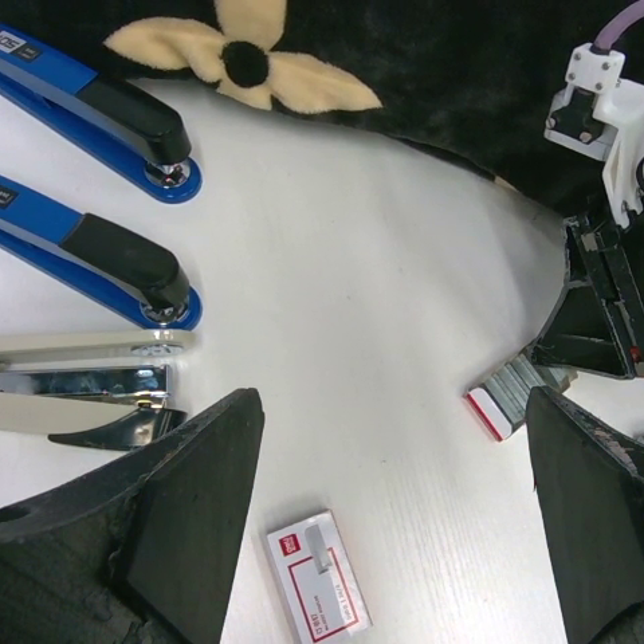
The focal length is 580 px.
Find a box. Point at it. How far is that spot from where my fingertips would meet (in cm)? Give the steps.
Where the fingertips would meet: pixel (393, 396), depth ≈ 14.9 cm
Box: pixel (306, 546), depth ≈ 32.5 cm
Ahead = object depth - fingertip depth = 32.5 - 14.9 = 17.6 cm
Right of the fingertips ≈ -5.1 cm
Down from the fingertips ≈ 10.7 cm
Distance = √(ahead² + right² + down²) = √(17.6² + (-5.1)² + 10.7²) = 21.2 cm
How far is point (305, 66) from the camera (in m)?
0.36
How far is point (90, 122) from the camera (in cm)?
35.7
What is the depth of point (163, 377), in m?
0.33
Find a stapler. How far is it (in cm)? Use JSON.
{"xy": [101, 113], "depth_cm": 33.6}
